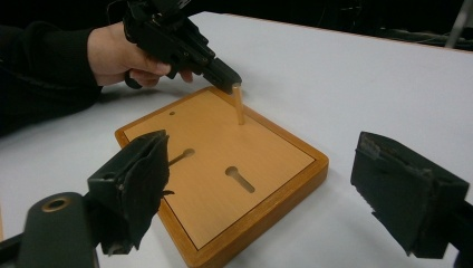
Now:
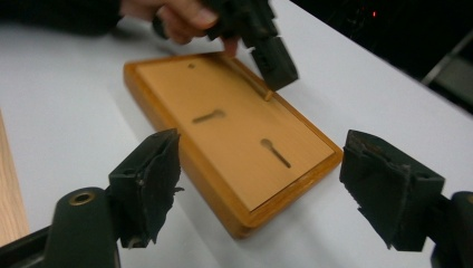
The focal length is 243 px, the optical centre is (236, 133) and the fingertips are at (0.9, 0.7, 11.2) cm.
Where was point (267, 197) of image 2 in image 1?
[219, 231]
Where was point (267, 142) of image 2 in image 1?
[233, 169]
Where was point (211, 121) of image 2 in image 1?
[179, 162]
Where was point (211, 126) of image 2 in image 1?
[178, 167]
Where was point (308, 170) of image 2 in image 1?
[275, 190]
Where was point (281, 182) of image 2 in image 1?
[239, 211]
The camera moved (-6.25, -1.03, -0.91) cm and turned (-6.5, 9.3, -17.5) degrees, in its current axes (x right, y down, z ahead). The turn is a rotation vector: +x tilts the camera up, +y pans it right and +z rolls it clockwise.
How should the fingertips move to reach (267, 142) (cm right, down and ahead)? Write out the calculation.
Same point in image 1: (233, 169)
Lens distortion: small
With the camera's turn undone = (233, 169) rotated by (6.5, -9.3, 17.5) degrees = (187, 133)
Disparity in x = 187 - 267 = -80 px
Pixels from centre = 187 - 236 = -49 px
Depth = (focal length * move right - pixels from centre * move ahead) / disparity = (243 * (-6.25) - (-49) * (-0.91)) / (-80) = (-1518.75 - 44.59) / (-80) = -1563.34 / (-80) = 19.5 cm
Right of the camera = (x - centre x) * depth / focal length = (267 - 236) * 19.5 / 243 = 2.5 cm
Down from the camera = (y - centre y) * depth / focal length = (142 - 133) * 19.5 / 243 = 0.7 cm
Offset = (right, down, depth) - fingertips = (2.5, 0.7, 19.5) - (0.9, 0.7, 11.2) = (1.6, 0.0, 8.3) cm
Would closing now pinch that exact spot? no
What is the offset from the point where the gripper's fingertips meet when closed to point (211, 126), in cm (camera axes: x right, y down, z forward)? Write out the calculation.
Same point in image 1: (178, 167)
Lens distortion: small
With the camera's turn undone = (178, 167) rotated by (6.5, -9.3, 17.5) degrees = (131, 115)
Disparity in x = 131 - 211 = -80 px
Pixels from centre = 131 - 236 = -105 px
Depth = (focal length * move right - pixels from centre * move ahead) / disparity = (243 * (-6.25) - (-105) * (-0.91)) / (-80) = (-1518.75 - 95.55) / (-80) = -1614.3 / (-80) = 20.2 cm
Right of the camera = (x - centre x) * depth / focal length = (211 - 236) * 20.2 / 243 = -2.1 cm
Down from the camera = (y - centre y) * depth / focal length = (126 - 133) * 20.2 / 243 = -0.6 cm
Offset = (right, down, depth) - fingertips = (-2.1, -0.6, 20.2) - (0.9, 0.7, 11.2) = (-3.0, -1.3, 9.0) cm
Would closing now pinch that exact spot? no
